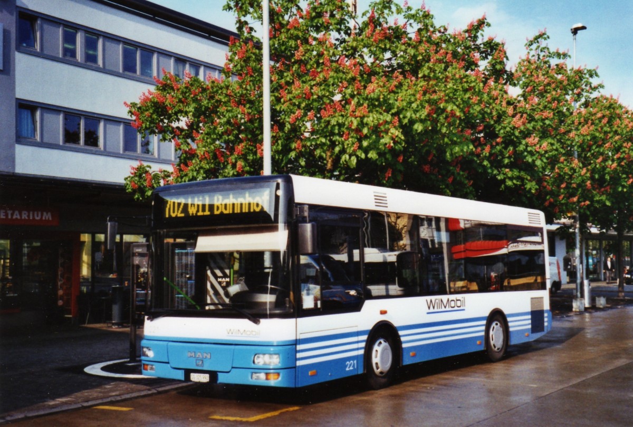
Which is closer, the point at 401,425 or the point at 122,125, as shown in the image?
the point at 401,425

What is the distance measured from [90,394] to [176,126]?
7910mm

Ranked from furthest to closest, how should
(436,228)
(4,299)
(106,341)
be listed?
1. (4,299)
2. (106,341)
3. (436,228)

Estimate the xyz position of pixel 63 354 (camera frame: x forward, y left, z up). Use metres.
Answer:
(14.62, 5.08, -2.84)

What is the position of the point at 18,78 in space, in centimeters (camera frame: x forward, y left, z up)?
(2086, 855, 387)

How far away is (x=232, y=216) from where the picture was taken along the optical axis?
29.5 feet

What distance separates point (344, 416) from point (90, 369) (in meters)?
5.87

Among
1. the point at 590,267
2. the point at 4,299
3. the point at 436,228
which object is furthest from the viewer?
the point at 590,267

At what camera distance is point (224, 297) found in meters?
8.88

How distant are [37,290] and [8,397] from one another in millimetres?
11786

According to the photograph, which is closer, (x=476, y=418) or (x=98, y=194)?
(x=476, y=418)

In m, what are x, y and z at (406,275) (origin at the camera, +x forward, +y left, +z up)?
(11.07, -1.38, -0.94)

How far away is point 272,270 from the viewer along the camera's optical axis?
864 centimetres

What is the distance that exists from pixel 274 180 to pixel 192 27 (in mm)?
19575

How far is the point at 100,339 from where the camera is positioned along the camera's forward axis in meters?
17.5

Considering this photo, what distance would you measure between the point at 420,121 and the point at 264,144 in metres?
3.21

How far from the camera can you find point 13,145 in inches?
815

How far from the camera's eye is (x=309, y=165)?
52.6 ft

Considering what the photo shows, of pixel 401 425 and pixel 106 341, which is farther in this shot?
pixel 106 341

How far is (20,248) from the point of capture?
20672mm

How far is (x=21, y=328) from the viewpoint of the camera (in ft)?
66.3

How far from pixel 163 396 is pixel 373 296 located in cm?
324

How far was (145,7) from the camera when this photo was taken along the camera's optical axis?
2470cm
